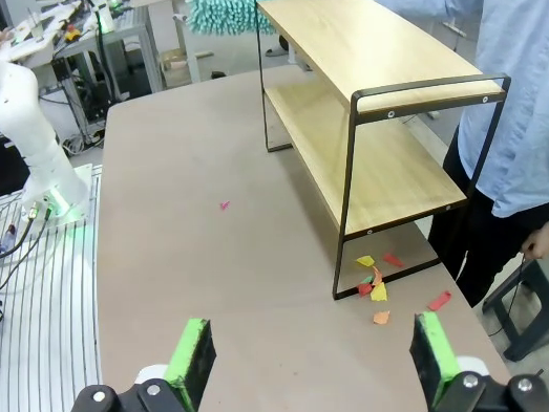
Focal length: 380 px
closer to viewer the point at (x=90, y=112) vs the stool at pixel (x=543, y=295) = The stool at pixel (x=543, y=295).
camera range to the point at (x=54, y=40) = 2.021 meters.
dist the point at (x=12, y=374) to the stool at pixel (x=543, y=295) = 1.557 meters.
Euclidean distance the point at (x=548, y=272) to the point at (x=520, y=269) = 0.144 meters.
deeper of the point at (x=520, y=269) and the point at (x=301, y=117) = The point at (x=520, y=269).
